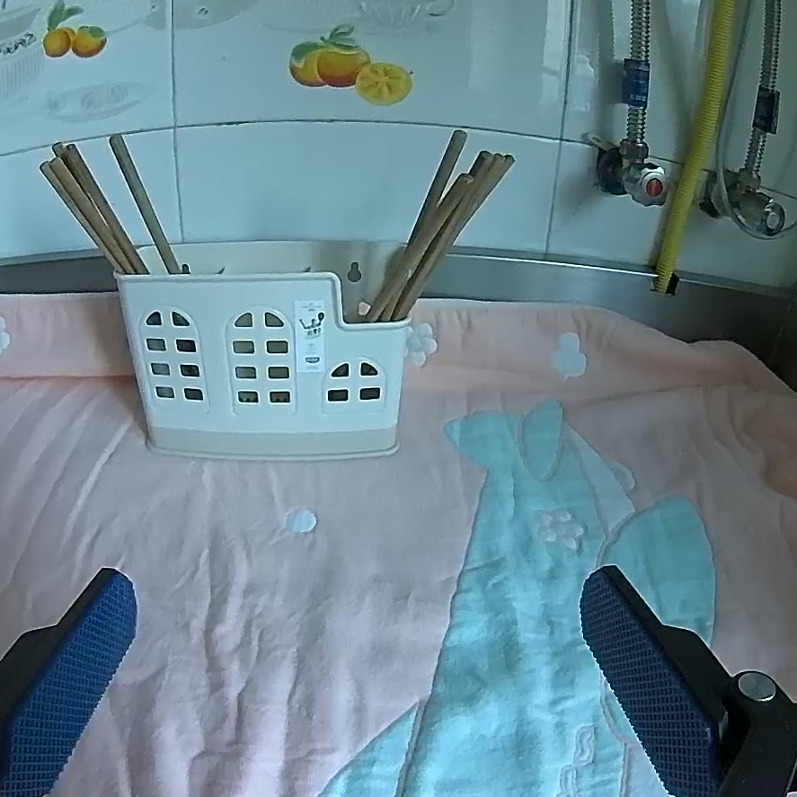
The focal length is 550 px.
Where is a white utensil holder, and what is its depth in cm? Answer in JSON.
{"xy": [248, 356], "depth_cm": 35.7}
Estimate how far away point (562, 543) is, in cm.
33.7
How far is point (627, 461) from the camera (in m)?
0.406
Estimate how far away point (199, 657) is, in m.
0.264
